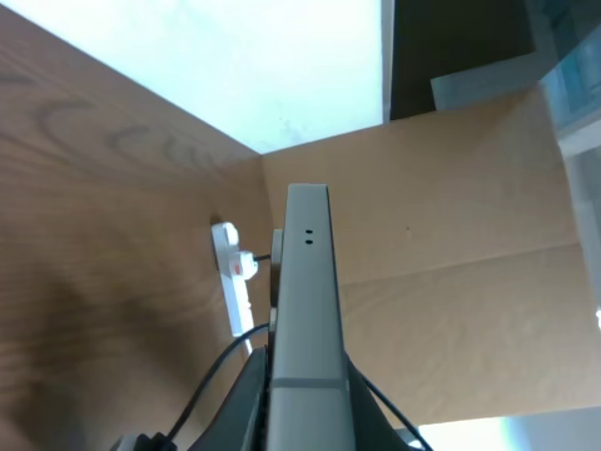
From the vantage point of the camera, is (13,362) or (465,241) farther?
(465,241)

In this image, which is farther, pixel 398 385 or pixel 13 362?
pixel 398 385

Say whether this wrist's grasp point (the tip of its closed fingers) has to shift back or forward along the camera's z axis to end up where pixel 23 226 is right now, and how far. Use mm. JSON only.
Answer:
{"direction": "forward", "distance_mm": 262}

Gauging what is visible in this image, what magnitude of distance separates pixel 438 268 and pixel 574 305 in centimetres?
33.9

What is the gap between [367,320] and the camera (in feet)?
3.655

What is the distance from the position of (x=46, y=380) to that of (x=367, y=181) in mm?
907

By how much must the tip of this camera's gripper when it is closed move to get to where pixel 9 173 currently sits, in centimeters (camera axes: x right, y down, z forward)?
(-25.2, -7.9, 25.9)

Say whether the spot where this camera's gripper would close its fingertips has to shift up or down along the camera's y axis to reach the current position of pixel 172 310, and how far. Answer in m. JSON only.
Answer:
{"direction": "down", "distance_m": 0.083}

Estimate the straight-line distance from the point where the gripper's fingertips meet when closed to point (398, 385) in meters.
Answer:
1.099

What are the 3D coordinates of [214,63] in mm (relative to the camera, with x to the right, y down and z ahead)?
(-119, -226, 569)

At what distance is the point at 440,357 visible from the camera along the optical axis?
1.066 m

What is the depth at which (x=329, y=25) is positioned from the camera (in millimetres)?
512

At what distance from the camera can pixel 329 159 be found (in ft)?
3.760

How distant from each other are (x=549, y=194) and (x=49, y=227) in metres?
1.074

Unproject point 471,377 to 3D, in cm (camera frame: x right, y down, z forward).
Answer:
(44.8, 39.9, 104.7)

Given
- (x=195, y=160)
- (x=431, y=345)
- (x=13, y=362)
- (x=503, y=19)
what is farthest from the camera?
(x=431, y=345)

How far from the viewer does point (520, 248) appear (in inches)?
40.42

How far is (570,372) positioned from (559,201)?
0.433 meters

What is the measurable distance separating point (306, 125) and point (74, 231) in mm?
664

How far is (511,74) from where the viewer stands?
104.8cm

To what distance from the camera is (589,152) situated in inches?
124.48

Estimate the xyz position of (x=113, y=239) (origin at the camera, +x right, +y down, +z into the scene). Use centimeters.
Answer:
(-21.5, 1.7, 47.4)

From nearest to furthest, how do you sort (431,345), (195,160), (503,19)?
(195,160), (503,19), (431,345)

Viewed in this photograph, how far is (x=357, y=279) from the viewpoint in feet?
3.687

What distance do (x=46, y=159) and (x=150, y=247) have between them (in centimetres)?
18.0

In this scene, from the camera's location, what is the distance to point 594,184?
124.18 inches
